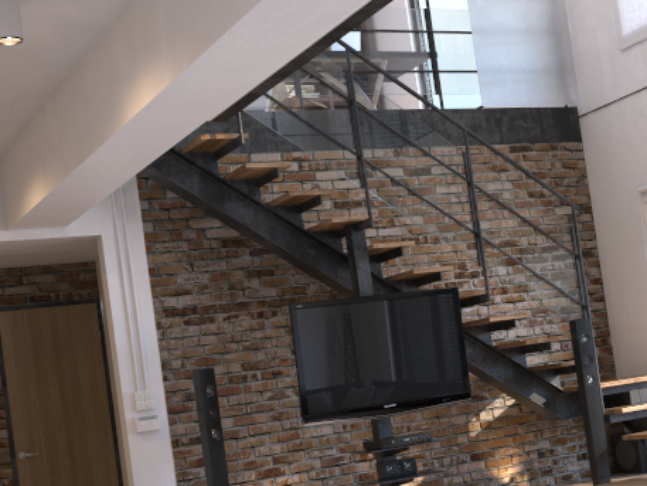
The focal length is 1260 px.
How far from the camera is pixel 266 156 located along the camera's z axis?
29.2 feet

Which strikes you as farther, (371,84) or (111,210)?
(371,84)

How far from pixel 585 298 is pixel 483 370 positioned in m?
0.87

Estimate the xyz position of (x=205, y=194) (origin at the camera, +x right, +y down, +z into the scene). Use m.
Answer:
(-0.74, -0.30, 8.16)

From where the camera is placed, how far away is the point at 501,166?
31.8 ft

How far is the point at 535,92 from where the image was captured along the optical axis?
985 cm

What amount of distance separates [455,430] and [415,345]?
4.46 feet

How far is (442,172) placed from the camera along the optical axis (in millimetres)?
8325

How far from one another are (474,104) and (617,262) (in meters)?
2.55

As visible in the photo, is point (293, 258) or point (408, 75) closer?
point (293, 258)

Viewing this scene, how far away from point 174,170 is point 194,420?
5.39 feet

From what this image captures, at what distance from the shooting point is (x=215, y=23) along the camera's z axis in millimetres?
4545

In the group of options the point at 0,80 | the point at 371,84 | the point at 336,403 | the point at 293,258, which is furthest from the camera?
the point at 371,84

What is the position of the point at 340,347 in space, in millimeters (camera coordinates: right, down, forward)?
(107, 654, 7835)

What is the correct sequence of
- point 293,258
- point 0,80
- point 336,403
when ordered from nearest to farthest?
point 0,80 → point 336,403 → point 293,258

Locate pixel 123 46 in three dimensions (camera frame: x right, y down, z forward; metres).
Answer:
(-0.84, -0.84, 5.55)

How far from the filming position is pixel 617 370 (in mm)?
9791

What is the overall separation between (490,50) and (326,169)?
173 cm

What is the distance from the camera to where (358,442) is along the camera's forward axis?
8815mm

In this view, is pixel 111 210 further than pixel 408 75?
No

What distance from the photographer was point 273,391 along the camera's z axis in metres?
8.63

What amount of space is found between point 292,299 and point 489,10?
2840mm

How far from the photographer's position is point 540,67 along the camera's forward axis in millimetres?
9906
